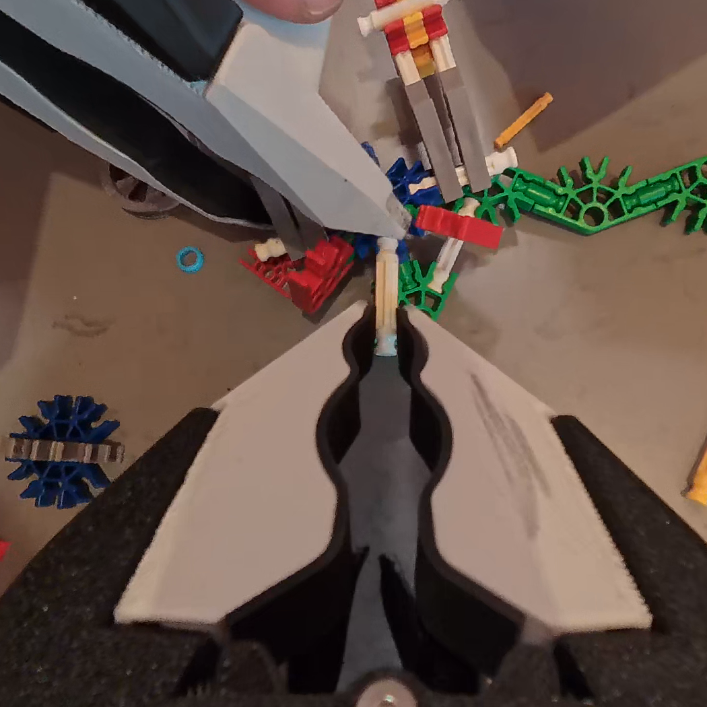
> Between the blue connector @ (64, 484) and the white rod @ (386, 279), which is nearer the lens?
The white rod is closest.
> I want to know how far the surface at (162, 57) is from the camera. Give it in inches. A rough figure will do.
Roughly 4 inches.
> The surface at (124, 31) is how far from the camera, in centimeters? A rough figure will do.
The surface at (124, 31) sits about 9 centimeters away.
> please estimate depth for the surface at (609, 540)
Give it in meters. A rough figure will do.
About 0.07 meters.
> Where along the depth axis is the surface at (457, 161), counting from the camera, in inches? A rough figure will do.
Depth: 6 inches.
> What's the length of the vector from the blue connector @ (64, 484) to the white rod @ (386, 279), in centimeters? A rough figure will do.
It's about 13 centimeters.
